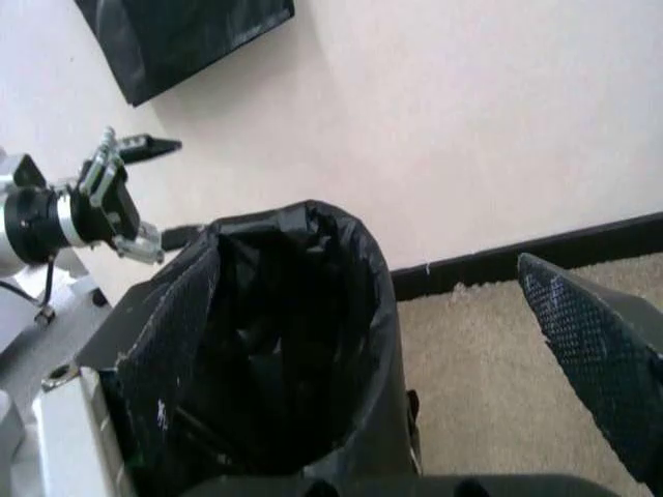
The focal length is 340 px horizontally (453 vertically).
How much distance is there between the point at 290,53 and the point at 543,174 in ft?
1.32

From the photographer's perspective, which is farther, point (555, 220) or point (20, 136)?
point (20, 136)

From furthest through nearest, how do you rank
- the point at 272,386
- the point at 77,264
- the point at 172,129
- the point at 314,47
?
the point at 77,264 > the point at 172,129 > the point at 314,47 > the point at 272,386

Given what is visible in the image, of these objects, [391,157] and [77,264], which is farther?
[77,264]

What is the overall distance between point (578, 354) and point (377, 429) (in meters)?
0.13

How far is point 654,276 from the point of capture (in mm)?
490

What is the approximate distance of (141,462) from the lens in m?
0.07

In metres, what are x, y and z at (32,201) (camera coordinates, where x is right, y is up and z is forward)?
(-0.324, 0.039, 0.367)

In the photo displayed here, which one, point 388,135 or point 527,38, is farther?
point 388,135

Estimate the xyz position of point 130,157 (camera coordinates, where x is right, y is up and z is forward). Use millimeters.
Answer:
(-214, 74, 363)

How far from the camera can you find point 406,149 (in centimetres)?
52.5

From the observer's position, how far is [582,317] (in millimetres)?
86

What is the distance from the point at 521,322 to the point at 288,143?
43.5 centimetres

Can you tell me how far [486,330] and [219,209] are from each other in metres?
0.51

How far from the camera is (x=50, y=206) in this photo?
1.205ft

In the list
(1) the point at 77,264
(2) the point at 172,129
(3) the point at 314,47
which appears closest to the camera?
(3) the point at 314,47

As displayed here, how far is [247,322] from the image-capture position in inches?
14.66

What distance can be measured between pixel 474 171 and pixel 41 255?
57.9cm

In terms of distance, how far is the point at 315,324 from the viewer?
0.37 meters

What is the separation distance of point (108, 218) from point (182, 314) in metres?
0.36

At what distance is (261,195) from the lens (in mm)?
619

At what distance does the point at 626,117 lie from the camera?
443 mm

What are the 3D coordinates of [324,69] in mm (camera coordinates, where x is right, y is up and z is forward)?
(-3, 198, 495)
